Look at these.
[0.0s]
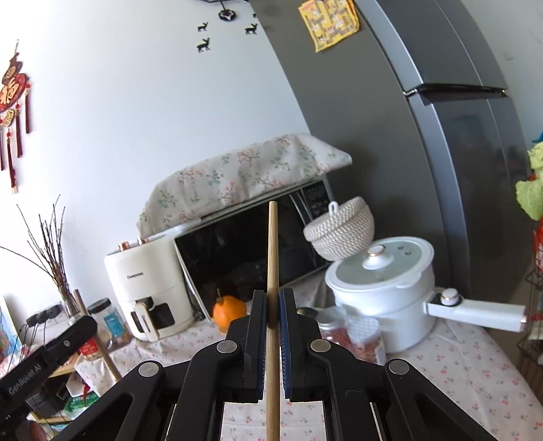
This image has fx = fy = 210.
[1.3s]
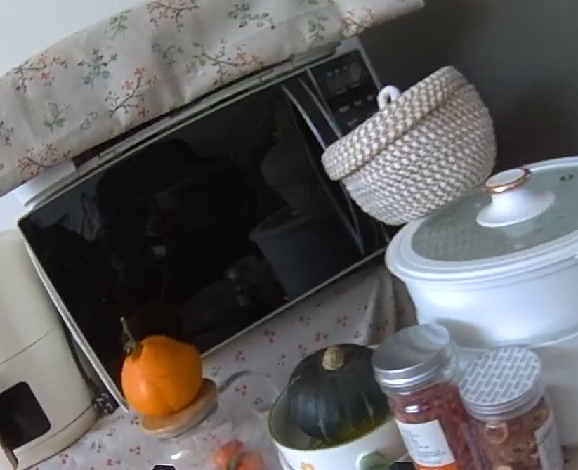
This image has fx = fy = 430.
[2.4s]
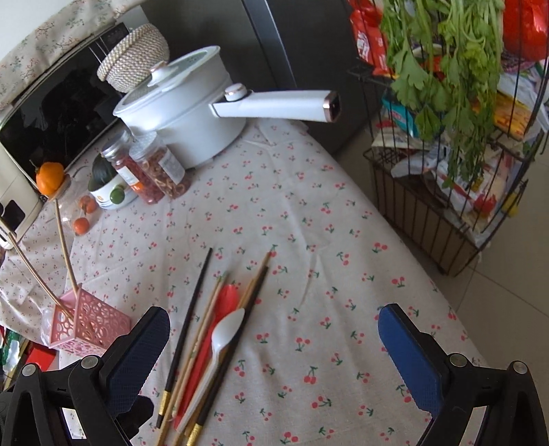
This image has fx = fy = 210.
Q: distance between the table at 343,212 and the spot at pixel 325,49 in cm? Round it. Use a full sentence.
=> The estimated distance from the spot at pixel 325,49 to the table at 343,212 is 54 cm.
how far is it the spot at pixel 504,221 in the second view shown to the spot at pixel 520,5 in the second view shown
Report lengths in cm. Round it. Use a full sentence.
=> Measured point to point, the spot at pixel 504,221 in the second view shown and the spot at pixel 520,5 in the second view shown are 36 cm apart.
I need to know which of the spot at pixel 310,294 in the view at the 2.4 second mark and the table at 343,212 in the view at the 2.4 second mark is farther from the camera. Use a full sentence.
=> As for the spot at pixel 310,294 in the view at the 2.4 second mark and the table at 343,212 in the view at the 2.4 second mark, the farther away is the table at 343,212 in the view at the 2.4 second mark.
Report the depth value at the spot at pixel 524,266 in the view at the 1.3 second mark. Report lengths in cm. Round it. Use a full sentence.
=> The image puts the spot at pixel 524,266 in the view at the 1.3 second mark at a depth of 31 cm.
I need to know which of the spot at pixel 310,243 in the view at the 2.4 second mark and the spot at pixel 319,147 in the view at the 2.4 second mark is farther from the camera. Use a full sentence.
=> Measured from the camera, the farther of the spot at pixel 310,243 in the view at the 2.4 second mark and the spot at pixel 319,147 in the view at the 2.4 second mark is the spot at pixel 319,147 in the view at the 2.4 second mark.
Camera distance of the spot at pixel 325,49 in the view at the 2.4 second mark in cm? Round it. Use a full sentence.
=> In camera coordinates, the spot at pixel 325,49 in the view at the 2.4 second mark has a depth of 56 cm.
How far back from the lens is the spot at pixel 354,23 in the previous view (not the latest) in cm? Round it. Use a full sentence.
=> Measured from the camera, the spot at pixel 354,23 in the previous view (not the latest) is 59 cm away.
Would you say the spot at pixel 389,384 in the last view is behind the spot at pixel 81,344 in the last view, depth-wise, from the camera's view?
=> no
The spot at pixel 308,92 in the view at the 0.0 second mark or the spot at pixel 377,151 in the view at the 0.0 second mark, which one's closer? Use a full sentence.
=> The nearer to the camera, of the spot at pixel 377,151 in the view at the 0.0 second mark and the spot at pixel 308,92 in the view at the 0.0 second mark, is the spot at pixel 377,151 in the view at the 0.0 second mark.
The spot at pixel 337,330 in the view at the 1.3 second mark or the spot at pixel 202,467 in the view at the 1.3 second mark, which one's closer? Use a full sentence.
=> The spot at pixel 202,467 in the view at the 1.3 second mark and the spot at pixel 337,330 in the view at the 1.3 second mark differ in depth, and the closer of them is the spot at pixel 202,467 in the view at the 1.3 second mark.
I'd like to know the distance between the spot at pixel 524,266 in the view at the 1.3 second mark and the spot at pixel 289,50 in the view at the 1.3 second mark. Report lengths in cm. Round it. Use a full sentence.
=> The distance of the spot at pixel 524,266 in the view at the 1.3 second mark from the spot at pixel 289,50 in the view at the 1.3 second mark is about 38 cm.
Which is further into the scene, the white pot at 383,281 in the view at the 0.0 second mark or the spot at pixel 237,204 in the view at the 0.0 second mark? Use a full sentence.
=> Of the white pot at 383,281 in the view at the 0.0 second mark and the spot at pixel 237,204 in the view at the 0.0 second mark, the more remote from the camera is the spot at pixel 237,204 in the view at the 0.0 second mark.
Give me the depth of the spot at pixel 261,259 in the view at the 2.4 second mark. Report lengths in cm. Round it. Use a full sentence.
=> The spot at pixel 261,259 in the view at the 2.4 second mark lies at roughly 31 cm from the camera.
